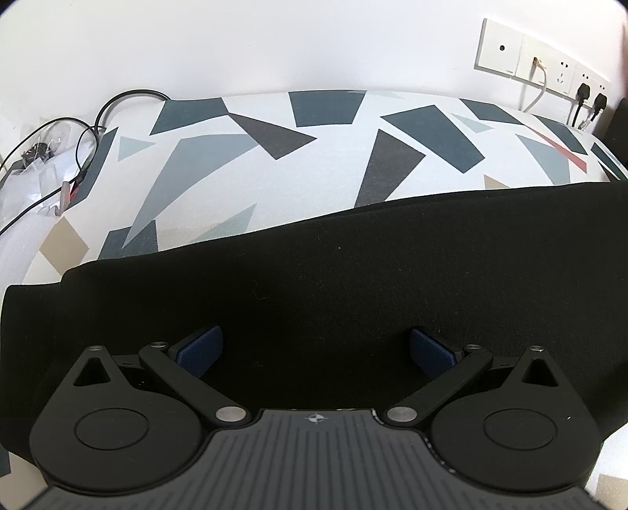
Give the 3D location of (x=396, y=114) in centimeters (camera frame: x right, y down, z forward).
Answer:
(10.0, -18.5, 32.3)

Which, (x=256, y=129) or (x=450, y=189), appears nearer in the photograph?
(x=450, y=189)

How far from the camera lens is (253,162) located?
261 millimetres

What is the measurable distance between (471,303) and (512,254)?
0.056 m

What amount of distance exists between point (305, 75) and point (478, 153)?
256 millimetres

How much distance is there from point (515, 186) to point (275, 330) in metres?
0.280

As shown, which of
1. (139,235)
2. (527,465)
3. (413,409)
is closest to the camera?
(527,465)

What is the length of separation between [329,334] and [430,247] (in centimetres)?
7.8

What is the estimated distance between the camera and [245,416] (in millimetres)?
63

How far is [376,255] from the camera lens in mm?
159

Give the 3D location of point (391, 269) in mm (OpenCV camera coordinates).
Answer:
(41, 3, 156)

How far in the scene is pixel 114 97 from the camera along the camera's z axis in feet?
1.046

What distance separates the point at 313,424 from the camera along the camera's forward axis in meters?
0.060

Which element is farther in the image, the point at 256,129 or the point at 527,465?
the point at 256,129

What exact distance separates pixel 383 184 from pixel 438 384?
0.198m

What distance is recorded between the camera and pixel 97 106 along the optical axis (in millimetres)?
323

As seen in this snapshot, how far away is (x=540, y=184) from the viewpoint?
258 millimetres

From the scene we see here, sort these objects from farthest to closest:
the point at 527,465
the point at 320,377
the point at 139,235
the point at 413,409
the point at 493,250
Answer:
the point at 139,235 → the point at 493,250 → the point at 320,377 → the point at 413,409 → the point at 527,465

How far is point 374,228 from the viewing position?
0.543 feet

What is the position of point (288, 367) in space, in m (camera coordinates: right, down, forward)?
(-0.013, 0.049, 0.134)

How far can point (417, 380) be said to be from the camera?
126 millimetres

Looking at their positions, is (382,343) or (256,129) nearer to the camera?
(382,343)

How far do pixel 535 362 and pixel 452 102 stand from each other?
0.421 m
